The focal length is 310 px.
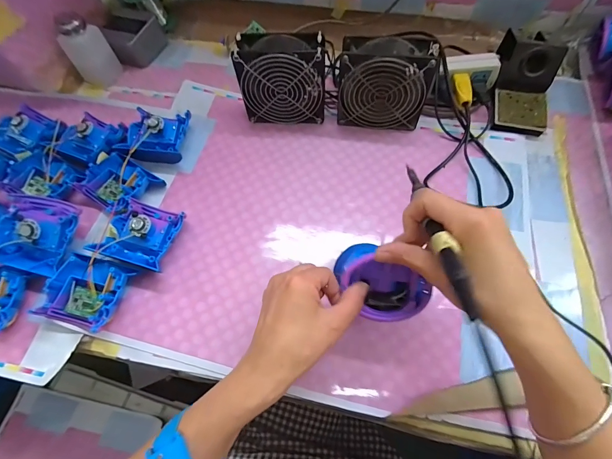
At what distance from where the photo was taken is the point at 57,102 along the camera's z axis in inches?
19.84

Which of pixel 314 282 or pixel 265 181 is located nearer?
pixel 314 282

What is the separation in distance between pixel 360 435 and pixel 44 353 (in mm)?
437

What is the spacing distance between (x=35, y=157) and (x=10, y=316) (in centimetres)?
21.7

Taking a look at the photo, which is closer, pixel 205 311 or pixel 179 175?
pixel 205 311

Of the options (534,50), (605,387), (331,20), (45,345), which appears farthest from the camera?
(331,20)

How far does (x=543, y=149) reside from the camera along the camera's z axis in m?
0.44

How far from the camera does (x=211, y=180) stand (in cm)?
45.0

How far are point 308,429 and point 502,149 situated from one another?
1.611ft

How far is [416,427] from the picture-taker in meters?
0.31

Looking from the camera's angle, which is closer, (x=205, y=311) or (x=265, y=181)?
(x=205, y=311)

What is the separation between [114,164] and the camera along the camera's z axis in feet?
1.42

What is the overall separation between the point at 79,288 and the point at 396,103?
0.46m

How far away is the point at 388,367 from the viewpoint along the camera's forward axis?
333 mm

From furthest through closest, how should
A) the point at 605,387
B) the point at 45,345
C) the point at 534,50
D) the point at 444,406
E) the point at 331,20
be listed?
the point at 331,20 → the point at 534,50 → the point at 45,345 → the point at 444,406 → the point at 605,387

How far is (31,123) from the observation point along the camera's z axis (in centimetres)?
45.4

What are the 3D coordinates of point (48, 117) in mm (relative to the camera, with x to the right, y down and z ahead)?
(-410, -179, 494)

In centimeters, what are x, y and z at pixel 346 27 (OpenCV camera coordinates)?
(7.4, -37.1, 57.2)

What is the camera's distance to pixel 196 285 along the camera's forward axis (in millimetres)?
380

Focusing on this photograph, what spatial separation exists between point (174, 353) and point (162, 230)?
145 millimetres

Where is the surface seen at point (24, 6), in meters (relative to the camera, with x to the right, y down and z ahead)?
(-0.398, -0.315, 0.440)

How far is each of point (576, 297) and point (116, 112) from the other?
0.68m

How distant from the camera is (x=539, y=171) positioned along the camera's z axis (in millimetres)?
424
